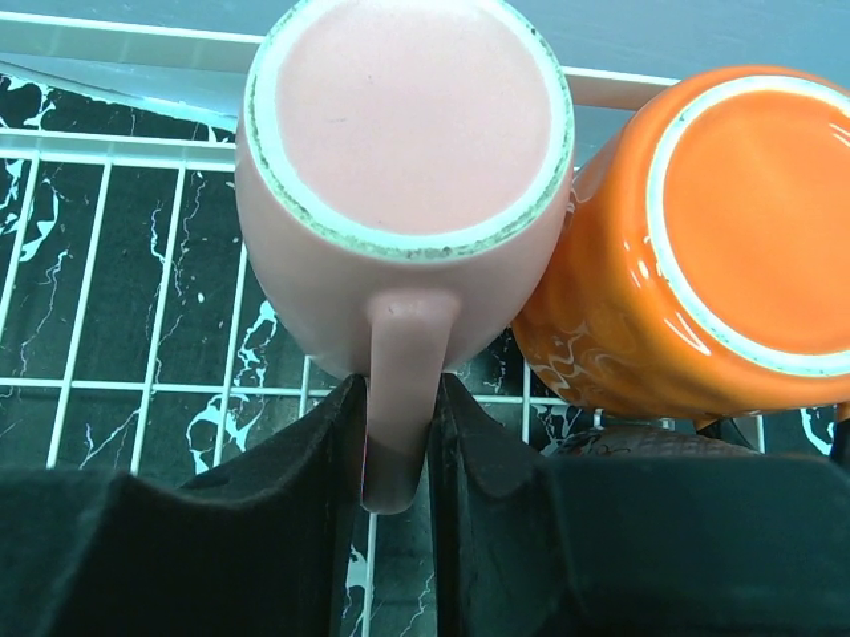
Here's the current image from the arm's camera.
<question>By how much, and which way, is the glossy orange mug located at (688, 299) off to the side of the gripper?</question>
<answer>Right: 63 mm.</answer>
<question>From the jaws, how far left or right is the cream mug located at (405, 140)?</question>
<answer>Right: 5 mm.</answer>
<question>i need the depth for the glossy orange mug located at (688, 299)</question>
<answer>108 mm.</answer>
